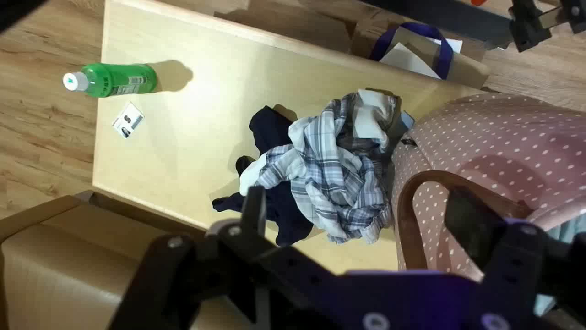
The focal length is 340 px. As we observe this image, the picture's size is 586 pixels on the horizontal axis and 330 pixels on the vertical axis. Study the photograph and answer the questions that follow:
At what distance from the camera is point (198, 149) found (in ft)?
2.64

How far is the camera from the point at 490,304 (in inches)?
2.87

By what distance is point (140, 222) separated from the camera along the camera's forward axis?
1.42 meters

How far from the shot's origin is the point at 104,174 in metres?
0.89

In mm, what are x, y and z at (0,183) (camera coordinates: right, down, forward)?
(-1388, 83, 1588)

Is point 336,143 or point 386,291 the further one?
point 336,143

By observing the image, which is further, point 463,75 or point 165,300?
point 463,75

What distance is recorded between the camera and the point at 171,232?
138.0 centimetres

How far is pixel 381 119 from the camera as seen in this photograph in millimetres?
595

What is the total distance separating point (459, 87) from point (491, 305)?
2.151 ft

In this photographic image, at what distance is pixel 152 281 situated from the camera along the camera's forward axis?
0.09 meters

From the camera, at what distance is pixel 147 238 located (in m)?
1.25

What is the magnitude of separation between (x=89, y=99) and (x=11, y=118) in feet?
1.45

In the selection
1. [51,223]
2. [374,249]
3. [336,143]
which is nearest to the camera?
[336,143]

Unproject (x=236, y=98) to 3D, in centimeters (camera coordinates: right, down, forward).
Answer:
(-12.9, -15.1, 74.8)

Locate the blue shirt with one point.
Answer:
[568,228]

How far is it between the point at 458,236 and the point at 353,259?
659 millimetres

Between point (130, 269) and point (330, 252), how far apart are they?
0.68m
